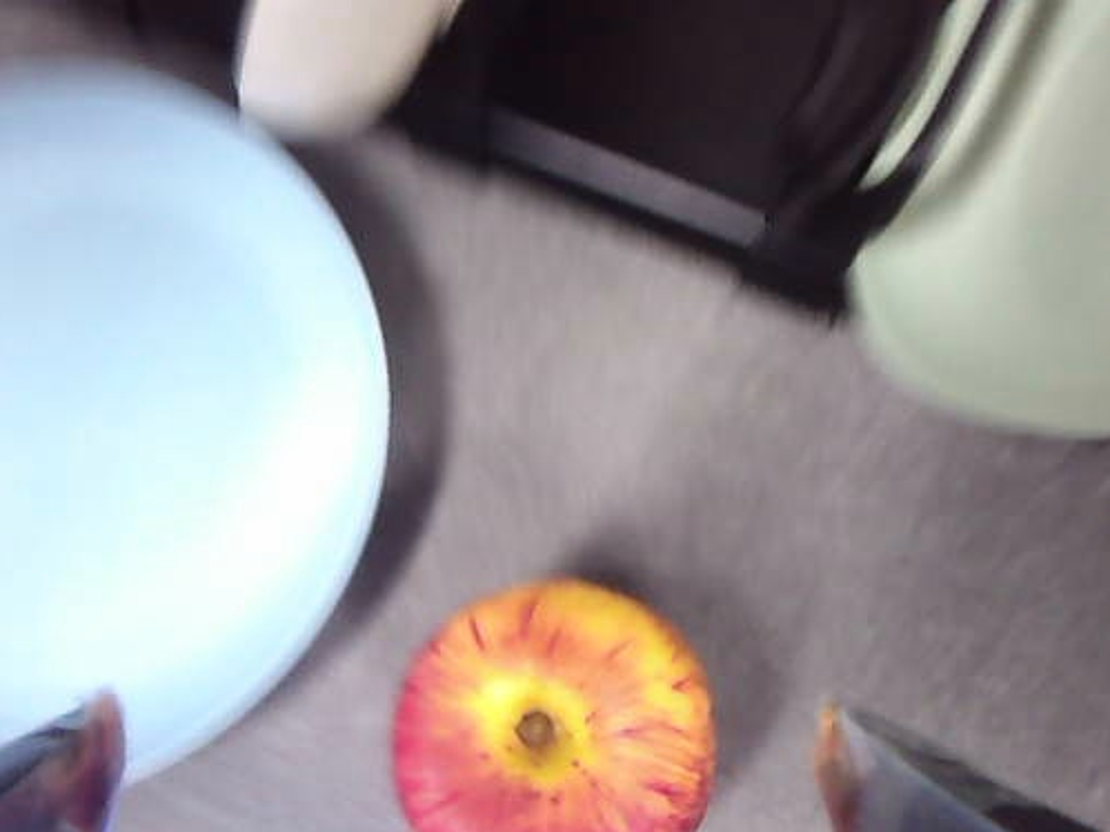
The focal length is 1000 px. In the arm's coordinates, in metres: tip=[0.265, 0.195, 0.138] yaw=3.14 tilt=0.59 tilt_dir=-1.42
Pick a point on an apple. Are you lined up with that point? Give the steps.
Apple: at (555, 733)
Where the gripper would land: (505, 730)
Error right in the picture ≈ 0.009 m
Error up in the picture ≈ 0.000 m
Picture right, in the arm's axes = (cos(yaw), sin(yaw)) = (cos(3.14), sin(3.14)) = (-1.000, 0.002)
Picture up, in the arm's axes = (-sin(yaw), cos(yaw)) = (-0.002, -1.000)
Move = error right * picture right + error up * picture up = 0.009 * (-1.000, 0.002) + 0.000 * (-0.002, -1.000) = (-0.009, 0.000) m
New position = tip + move = (0.265, 0.195) + (-0.009, 0.000) = (0.256, 0.195) m
Distance to move = sqrt((-0.009)^2 + 0.000^2) = 0.009 m
Lined up (within 0.02 m)? 0.009 < 0.02, so yes
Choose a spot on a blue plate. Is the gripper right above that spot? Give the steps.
Blue plate: at (70, 388)
Where the gripper would land: (505, 730)
Error right in the picture ≈ -0.125 m
Error up in the picture ≈ 0.093 m
Picture right, in the arm's axes = (cos(yaw), sin(yaw)) = (cos(3.14), sin(3.14)) = (-1.000, 0.002)
Picture up, in the arm's axes = (-sin(yaw), cos(yaw)) = (-0.002, -1.000)
Move = error right * picture right + error up * picture up = -0.125 * (-1.000, 0.002) + 0.093 * (-0.002, -1.000) = (0.125, -0.093) m
New position = tip + move = (0.265, 0.195) + (0.125, -0.093) = (0.390, 0.102) m
Distance to move = sqrt(0.125^2 + (-0.093)^2) = 0.156 m
Lined up (within 0.02 m)? 0.156 >= 0.02, so no
